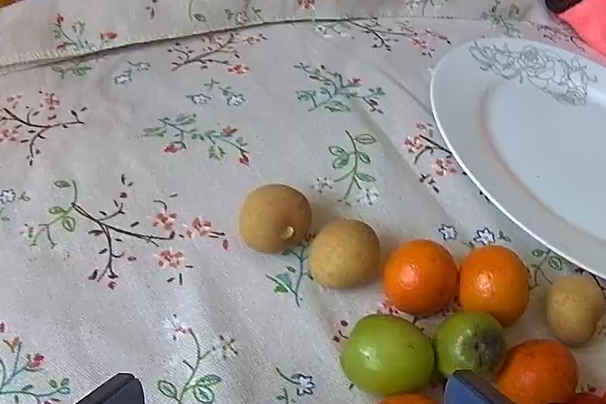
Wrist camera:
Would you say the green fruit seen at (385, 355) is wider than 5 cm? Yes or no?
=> no
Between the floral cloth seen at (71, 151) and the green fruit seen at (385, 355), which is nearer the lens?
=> the green fruit
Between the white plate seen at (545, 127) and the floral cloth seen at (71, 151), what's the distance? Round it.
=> 26 cm
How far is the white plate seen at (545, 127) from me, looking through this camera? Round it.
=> 31 cm
